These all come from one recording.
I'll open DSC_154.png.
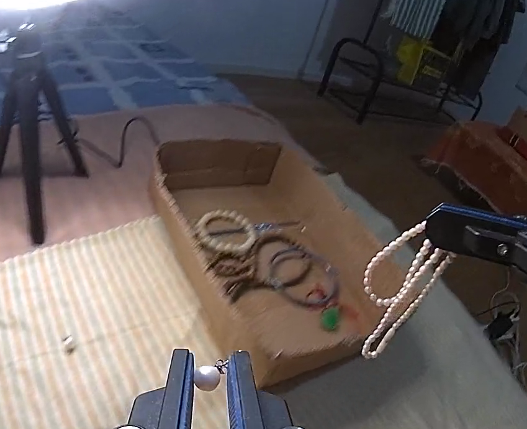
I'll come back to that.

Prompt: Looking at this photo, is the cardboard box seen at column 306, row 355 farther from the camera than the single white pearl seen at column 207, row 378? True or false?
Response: True.

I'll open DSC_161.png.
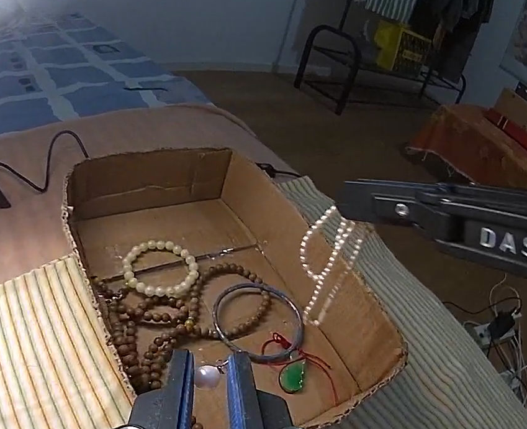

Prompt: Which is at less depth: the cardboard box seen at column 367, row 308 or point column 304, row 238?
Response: The cardboard box seen at column 367, row 308 is closer.

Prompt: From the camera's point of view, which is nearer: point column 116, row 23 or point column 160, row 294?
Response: It looks like point column 160, row 294 is nearer.

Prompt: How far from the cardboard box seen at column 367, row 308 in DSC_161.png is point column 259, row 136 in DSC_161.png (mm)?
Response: My estimate is 1154mm.

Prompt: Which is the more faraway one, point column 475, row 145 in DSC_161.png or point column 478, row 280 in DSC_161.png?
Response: Point column 475, row 145 in DSC_161.png lies farther out.

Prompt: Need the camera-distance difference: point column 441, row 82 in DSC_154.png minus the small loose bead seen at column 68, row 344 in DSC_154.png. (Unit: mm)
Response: By about 1926mm.

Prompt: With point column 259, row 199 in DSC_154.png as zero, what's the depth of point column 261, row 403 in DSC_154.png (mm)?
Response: Just about -366mm.

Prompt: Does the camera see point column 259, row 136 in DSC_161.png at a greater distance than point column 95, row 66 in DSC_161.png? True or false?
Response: True.

